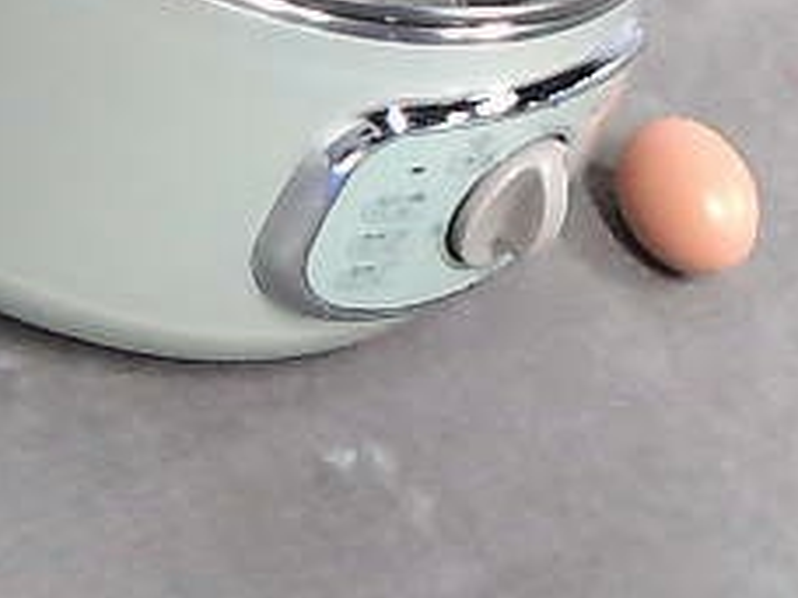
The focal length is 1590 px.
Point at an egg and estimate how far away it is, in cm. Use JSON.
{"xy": [687, 183], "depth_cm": 52.9}
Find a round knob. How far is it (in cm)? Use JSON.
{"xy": [516, 211], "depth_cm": 39.5}
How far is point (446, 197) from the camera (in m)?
0.380
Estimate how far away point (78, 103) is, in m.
0.340
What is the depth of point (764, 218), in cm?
58.9
